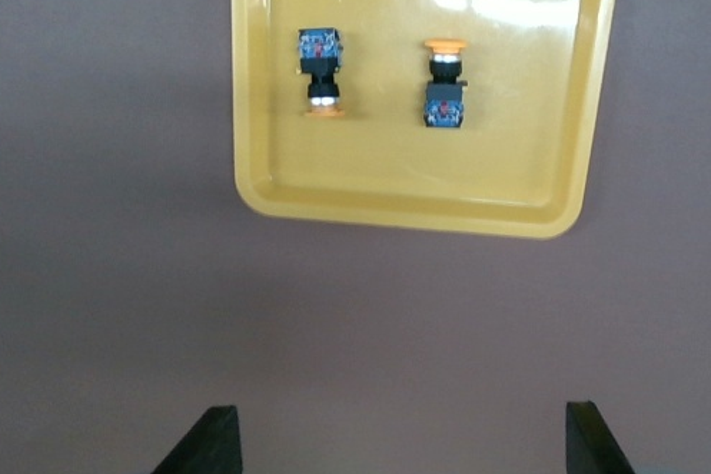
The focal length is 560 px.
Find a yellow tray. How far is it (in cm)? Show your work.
Location: (530, 3)
Endpoints: (234, 63), (598, 93)
Span in pixels = √((598 - 234)² + (93 - 63)²) = 365 px
True span ≈ 33.3 cm
Depth = focal length × true span / span in pixels = 560 × 33.3 / 365 = 51.1 cm
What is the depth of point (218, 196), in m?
0.563
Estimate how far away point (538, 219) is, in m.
0.546
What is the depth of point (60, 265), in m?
0.589
